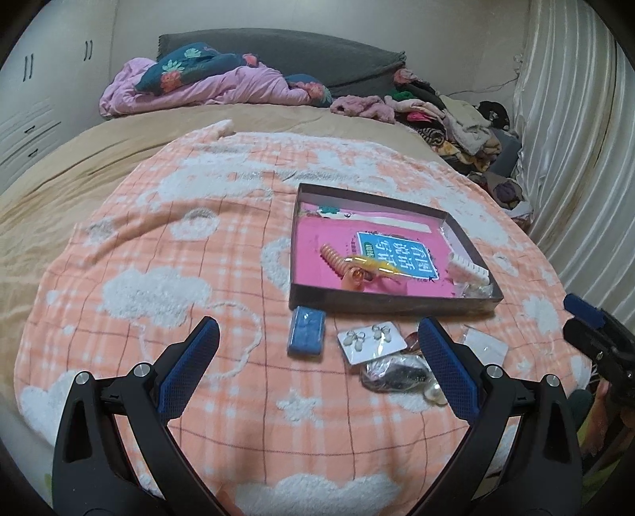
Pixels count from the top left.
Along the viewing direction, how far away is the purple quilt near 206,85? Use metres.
1.056 metres.

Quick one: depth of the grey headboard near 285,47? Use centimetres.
145.8 centimetres.

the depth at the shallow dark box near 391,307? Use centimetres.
26.0 centimetres.

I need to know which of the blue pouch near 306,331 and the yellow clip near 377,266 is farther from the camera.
The yellow clip.

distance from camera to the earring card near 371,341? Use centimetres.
22.9 centimetres.

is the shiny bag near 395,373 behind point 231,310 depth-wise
No.

